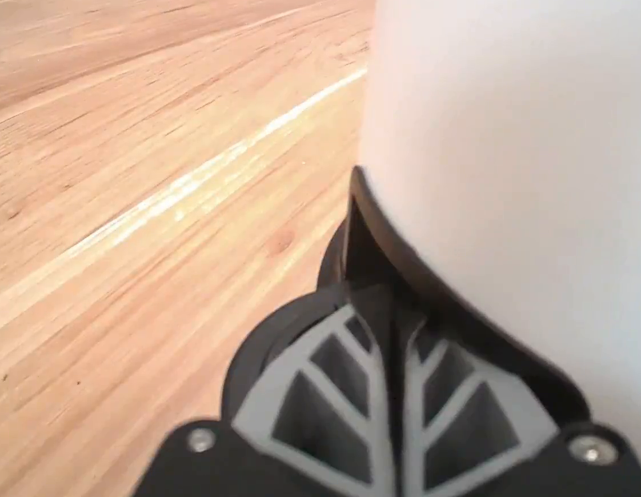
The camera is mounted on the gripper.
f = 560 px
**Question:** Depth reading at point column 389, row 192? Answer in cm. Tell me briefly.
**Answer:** 10.0 cm or so.

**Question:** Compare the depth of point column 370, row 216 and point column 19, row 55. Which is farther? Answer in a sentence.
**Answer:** The more distant is point column 19, row 55.

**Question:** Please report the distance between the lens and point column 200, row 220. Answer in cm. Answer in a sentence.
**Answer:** It's roughly 18.3 cm from the lens.

